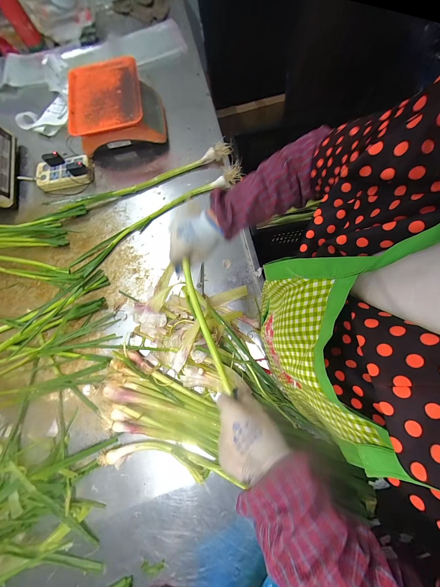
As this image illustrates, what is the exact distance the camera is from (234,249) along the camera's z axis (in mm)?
639

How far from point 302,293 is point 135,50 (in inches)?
50.44

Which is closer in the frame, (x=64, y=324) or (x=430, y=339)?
(x=430, y=339)

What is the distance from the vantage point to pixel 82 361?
0.60m

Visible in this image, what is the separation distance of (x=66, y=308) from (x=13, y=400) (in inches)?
10.77

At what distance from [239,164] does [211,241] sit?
377mm

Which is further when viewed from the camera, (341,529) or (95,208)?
(95,208)

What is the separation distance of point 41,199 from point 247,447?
37.39 inches

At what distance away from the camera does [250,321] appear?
580 millimetres

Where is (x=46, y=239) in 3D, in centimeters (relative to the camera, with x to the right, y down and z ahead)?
(-53.9, -16.8, 67.3)

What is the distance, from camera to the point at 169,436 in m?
0.53

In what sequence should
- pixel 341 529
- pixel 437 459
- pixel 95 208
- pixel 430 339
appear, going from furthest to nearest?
pixel 95 208
pixel 341 529
pixel 430 339
pixel 437 459

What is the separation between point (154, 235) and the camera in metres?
0.68

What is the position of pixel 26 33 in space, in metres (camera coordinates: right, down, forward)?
(-0.801, -1.077, 0.897)

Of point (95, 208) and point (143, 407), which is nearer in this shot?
point (143, 407)

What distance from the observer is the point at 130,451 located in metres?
0.52

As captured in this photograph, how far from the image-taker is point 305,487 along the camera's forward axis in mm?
240

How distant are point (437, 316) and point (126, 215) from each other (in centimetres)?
77.5

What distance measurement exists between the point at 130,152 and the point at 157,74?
38.2 centimetres

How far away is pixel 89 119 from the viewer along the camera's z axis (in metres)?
0.67

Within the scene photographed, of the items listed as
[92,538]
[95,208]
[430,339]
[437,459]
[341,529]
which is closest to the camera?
[437,459]

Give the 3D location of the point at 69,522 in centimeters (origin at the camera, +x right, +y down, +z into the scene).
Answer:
(-35.2, 53.5, 50.6)

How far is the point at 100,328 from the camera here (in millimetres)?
624
